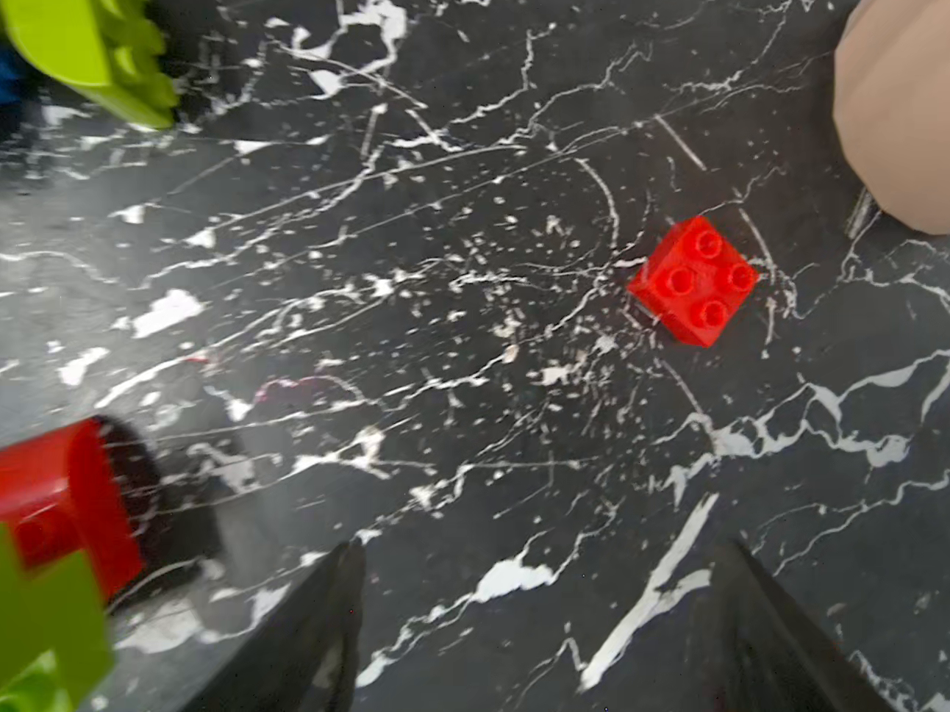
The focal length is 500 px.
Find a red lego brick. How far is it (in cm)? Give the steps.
Position in the image: (695, 281)
Edges: (659, 246), (730, 318)
Span in pixels = √((730 - 659)² + (318 - 246)²) = 101 px
Physical span ≈ 3.4 cm
Distance = focal length × physical span / span in pixels = 500 × 3.4 / 101 = 16.8 cm
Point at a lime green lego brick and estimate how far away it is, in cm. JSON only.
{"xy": [83, 33], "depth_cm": 13.0}
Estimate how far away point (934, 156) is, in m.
0.166
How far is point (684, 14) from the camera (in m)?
0.198
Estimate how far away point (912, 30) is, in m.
0.160
